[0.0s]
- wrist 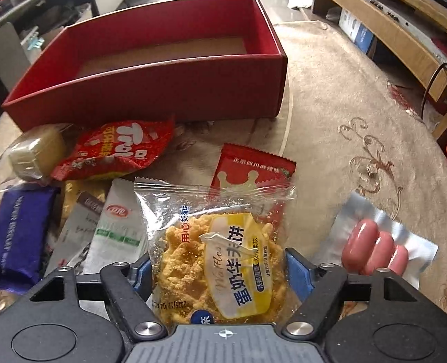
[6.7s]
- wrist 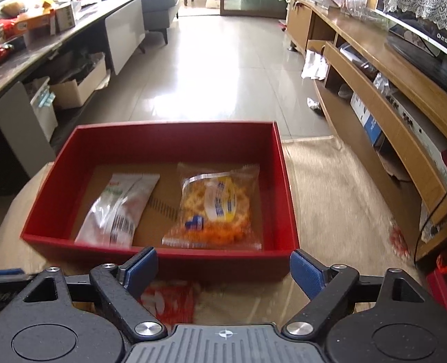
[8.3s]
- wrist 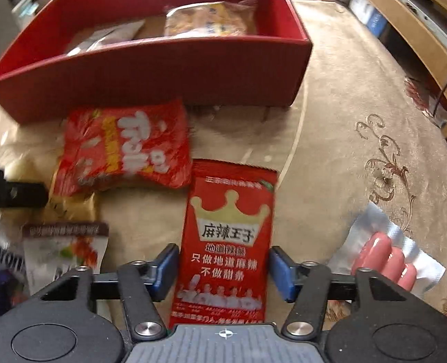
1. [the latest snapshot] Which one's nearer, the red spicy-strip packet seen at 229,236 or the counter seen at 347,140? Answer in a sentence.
Weighing the red spicy-strip packet seen at 229,236 against the counter seen at 347,140 for camera distance, the nearer is the red spicy-strip packet.
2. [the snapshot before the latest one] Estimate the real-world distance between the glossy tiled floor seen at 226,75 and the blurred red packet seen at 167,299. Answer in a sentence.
The distance from the glossy tiled floor seen at 226,75 to the blurred red packet seen at 167,299 is 111.7 centimeters.
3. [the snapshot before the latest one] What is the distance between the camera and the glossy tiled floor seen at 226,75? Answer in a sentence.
The glossy tiled floor seen at 226,75 appears at a camera distance of 115.0 centimeters.
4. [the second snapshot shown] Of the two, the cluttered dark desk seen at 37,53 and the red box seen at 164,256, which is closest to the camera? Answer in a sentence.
The nearer to the camera, of the cluttered dark desk seen at 37,53 and the red box seen at 164,256, is the red box.
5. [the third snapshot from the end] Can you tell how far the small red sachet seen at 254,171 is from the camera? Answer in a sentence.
Seen from the camera, the small red sachet seen at 254,171 lies at a depth of 19.3 centimeters.
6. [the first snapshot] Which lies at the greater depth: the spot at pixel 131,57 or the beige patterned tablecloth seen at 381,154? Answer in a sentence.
Of the spot at pixel 131,57 and the beige patterned tablecloth seen at 381,154, the camera is farther from the spot at pixel 131,57.
